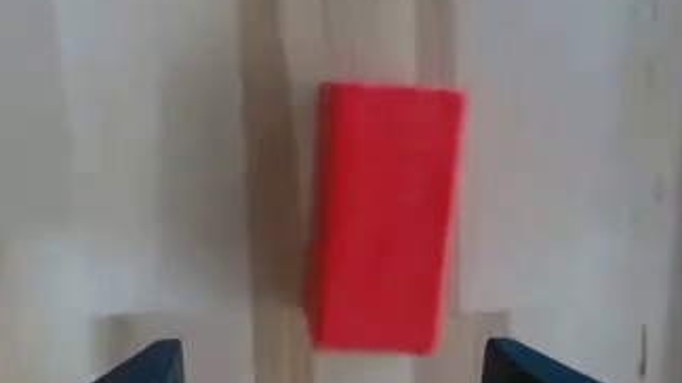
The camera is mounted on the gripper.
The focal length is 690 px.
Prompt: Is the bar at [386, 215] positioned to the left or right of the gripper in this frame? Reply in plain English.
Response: To bring the tool in line with the bar at [386, 215], nudge it right.

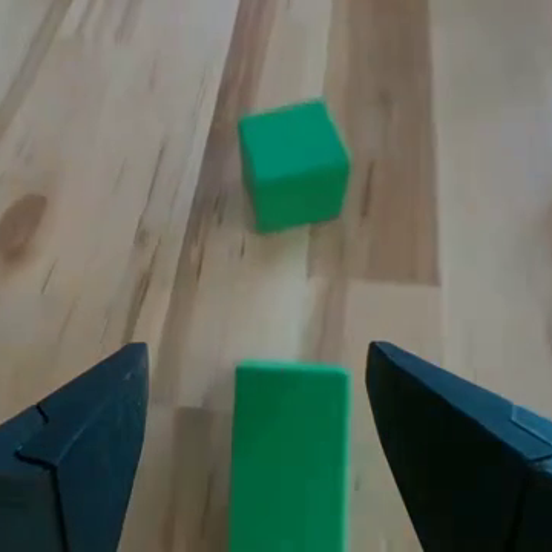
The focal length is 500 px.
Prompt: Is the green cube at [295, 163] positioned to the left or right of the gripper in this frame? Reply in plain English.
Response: To bring the tool in line with the green cube at [295, 163], nudge it right.

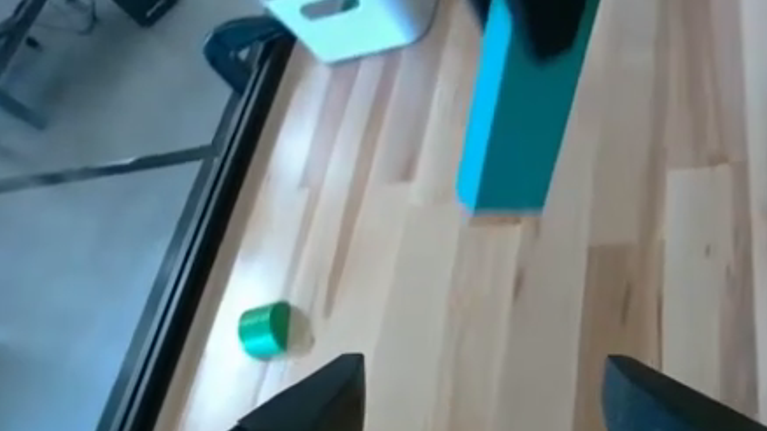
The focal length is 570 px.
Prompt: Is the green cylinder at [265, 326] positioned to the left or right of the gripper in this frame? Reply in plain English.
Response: To bring the tool in line with the green cylinder at [265, 326], nudge it left.

